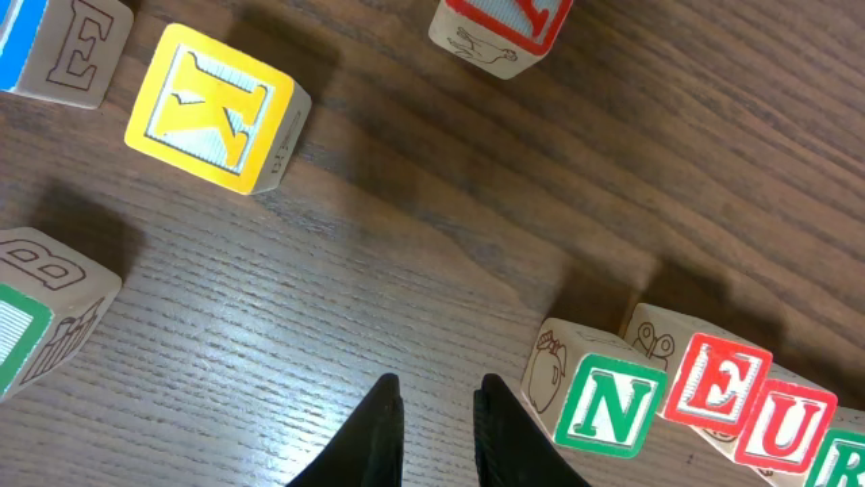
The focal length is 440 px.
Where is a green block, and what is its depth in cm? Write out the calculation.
Pixel: (616, 387)
Endpoints: (596, 452), (626, 362)
Span in pixels = √((626 - 596)² + (452 - 362)²) = 95 px
Physical span ≈ 2.9 cm
Distance from the camera = focal length · physical span / span in pixels = 440 · 2.9 / 95 = 13.4 cm
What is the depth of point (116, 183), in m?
0.127
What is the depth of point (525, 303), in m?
0.152
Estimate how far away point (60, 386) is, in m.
0.135
